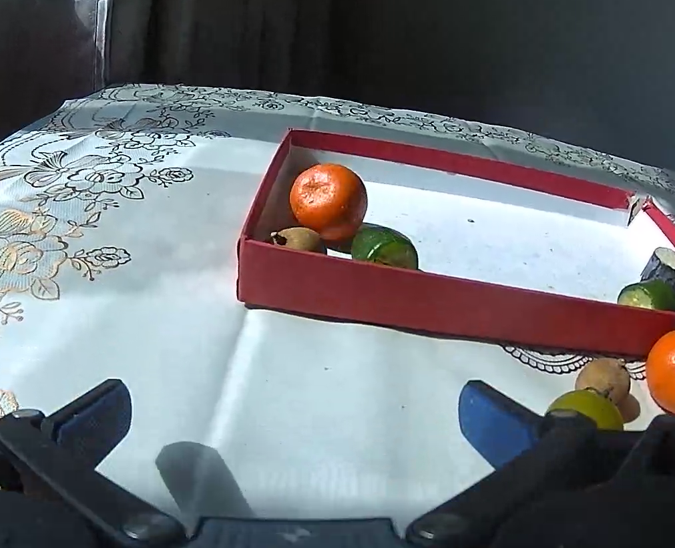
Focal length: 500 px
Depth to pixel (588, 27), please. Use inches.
Its depth is about 44.0 in.

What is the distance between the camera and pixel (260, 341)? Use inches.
Close to 8.4 in.

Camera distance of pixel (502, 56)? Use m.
About 1.213 m from the camera.

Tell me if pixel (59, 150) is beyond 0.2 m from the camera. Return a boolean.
true

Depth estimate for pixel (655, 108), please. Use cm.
About 115.8 cm.

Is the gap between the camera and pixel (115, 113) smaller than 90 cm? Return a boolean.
true

